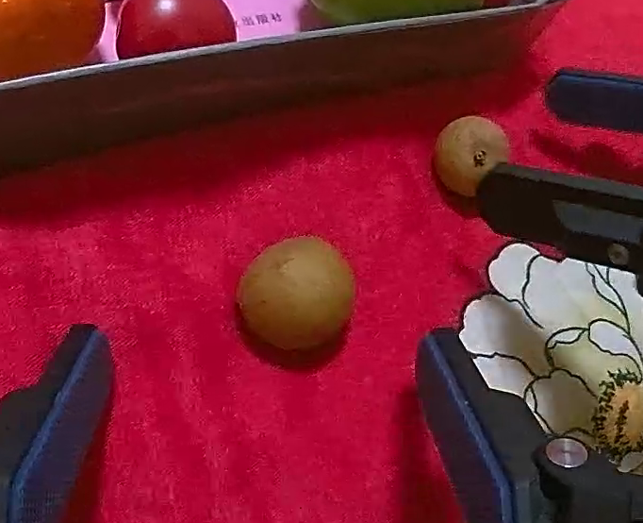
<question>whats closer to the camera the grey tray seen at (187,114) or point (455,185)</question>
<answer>The grey tray seen at (187,114).</answer>
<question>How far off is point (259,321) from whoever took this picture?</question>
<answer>About 12.9 centimetres.</answer>
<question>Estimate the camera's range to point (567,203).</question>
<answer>About 11.9 centimetres.</answer>
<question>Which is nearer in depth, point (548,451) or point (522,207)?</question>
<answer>Point (548,451).</answer>
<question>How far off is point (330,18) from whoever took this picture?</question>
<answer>About 15.5 centimetres.</answer>
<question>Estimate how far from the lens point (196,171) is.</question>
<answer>About 14.2 centimetres.</answer>
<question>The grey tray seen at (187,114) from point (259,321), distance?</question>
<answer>About 5.3 centimetres.</answer>
